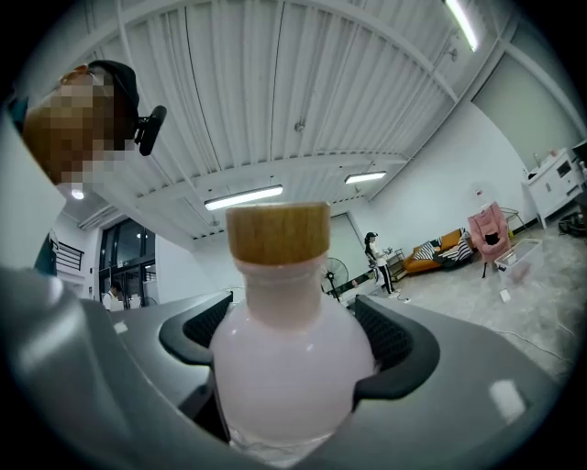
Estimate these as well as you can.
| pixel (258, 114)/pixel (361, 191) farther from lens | pixel (361, 191) |
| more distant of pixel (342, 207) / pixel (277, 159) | pixel (342, 207) |
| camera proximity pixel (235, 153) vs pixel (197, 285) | pixel (235, 153) |
